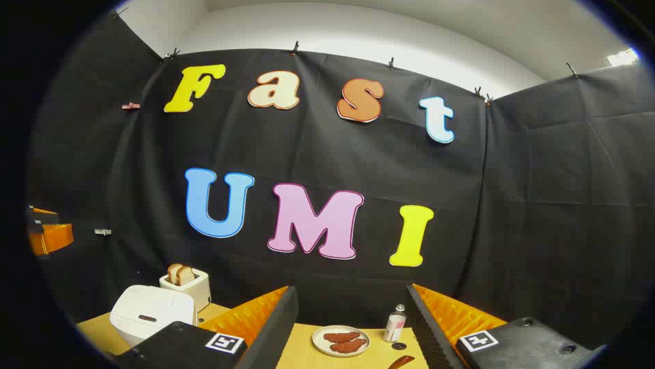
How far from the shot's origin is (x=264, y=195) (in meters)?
0.854

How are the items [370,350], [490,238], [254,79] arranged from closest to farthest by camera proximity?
[370,350] → [490,238] → [254,79]

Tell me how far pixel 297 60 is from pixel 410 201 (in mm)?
925

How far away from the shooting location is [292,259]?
0.834m

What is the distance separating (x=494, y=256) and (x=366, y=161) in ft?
2.497

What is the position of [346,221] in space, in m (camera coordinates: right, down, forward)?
(0.075, 0.166, 0.857)

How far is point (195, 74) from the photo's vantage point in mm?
823

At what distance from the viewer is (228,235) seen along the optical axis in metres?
0.832

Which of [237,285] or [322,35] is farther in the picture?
[322,35]

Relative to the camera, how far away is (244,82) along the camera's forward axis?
89.4 cm

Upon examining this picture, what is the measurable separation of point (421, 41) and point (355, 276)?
1.678 m

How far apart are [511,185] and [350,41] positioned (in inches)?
49.38

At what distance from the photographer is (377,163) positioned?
89.1 centimetres

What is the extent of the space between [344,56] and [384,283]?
1250mm

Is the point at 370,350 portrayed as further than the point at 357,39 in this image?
No

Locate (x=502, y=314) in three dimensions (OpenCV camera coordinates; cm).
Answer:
(70.8, 61.8, 53.6)

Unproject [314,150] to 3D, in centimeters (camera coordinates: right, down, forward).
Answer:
(-5.4, -15.7, 87.9)

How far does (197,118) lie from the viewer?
0.839 meters

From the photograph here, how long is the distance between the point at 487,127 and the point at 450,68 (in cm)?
52.1

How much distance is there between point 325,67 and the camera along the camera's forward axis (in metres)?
0.922

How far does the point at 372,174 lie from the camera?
34.78 inches

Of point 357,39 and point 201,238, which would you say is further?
point 357,39

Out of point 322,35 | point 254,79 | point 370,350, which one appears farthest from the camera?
point 322,35
